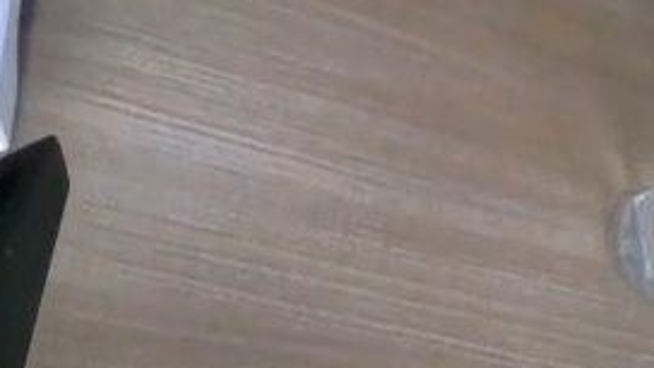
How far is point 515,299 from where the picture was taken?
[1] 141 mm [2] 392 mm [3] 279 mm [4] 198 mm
2
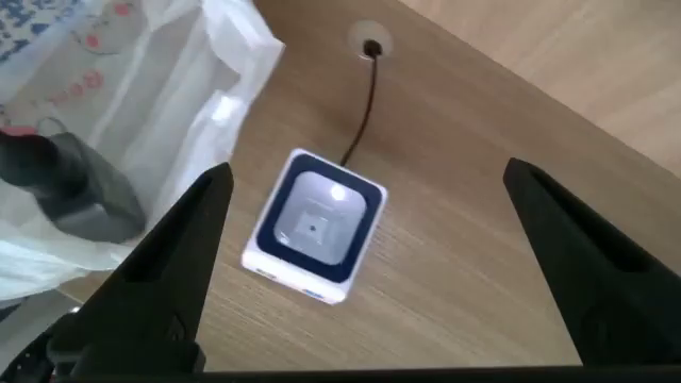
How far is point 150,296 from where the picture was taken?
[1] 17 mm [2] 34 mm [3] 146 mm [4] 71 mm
4
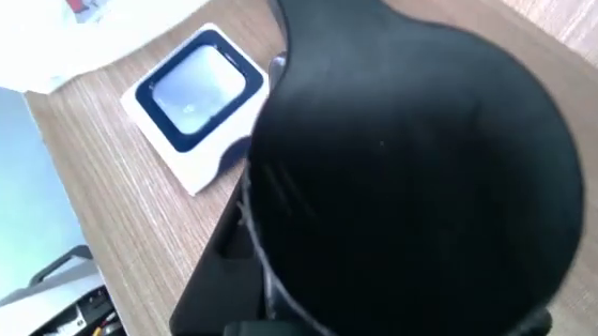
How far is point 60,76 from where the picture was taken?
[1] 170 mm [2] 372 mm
2
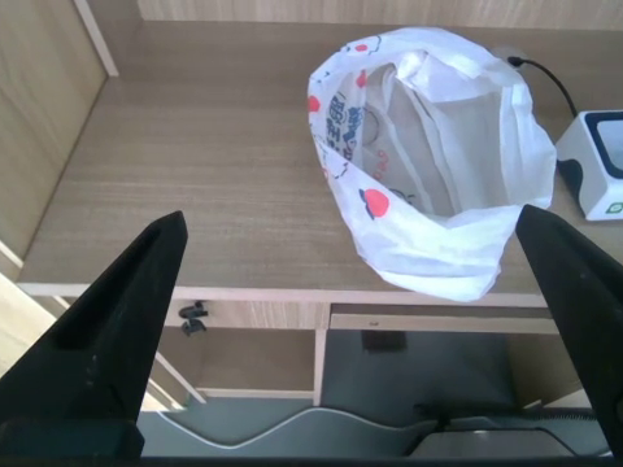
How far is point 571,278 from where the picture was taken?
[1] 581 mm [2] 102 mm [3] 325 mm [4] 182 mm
2
